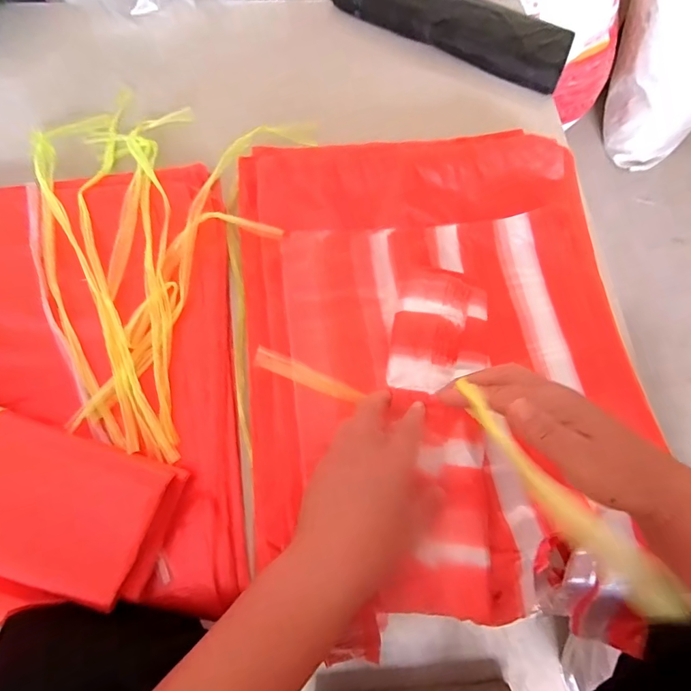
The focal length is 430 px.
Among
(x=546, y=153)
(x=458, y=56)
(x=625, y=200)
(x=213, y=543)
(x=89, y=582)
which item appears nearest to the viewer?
(x=89, y=582)

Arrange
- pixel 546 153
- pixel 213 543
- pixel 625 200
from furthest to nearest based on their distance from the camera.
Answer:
pixel 625 200 → pixel 546 153 → pixel 213 543

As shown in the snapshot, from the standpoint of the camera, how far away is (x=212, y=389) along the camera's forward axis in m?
0.432

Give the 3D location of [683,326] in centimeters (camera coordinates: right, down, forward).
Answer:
(73.1, -4.2, 92.4)

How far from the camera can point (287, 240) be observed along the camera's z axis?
456mm

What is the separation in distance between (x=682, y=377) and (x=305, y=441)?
920 mm

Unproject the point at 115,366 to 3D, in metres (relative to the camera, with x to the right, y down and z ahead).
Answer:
(-0.225, 0.021, 0.417)

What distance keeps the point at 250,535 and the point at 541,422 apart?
277 mm

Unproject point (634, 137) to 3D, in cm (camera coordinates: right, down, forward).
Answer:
(72.4, -52.1, 106.8)

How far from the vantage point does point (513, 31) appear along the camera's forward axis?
0.557 metres

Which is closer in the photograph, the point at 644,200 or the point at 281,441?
the point at 281,441

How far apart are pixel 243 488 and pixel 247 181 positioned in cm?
32.2

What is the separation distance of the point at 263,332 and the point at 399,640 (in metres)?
0.618

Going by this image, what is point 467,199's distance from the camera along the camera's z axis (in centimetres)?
48.1

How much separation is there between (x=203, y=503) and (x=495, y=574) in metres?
0.256

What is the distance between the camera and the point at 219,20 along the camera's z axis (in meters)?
0.637

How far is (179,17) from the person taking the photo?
2.041 ft

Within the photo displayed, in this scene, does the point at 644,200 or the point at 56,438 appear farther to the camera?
the point at 644,200

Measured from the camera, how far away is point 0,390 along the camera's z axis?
0.424 meters

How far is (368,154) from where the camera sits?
0.478 metres

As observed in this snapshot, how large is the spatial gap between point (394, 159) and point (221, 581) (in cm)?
46.1

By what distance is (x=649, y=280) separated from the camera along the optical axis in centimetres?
92.9

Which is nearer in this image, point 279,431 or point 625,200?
point 279,431
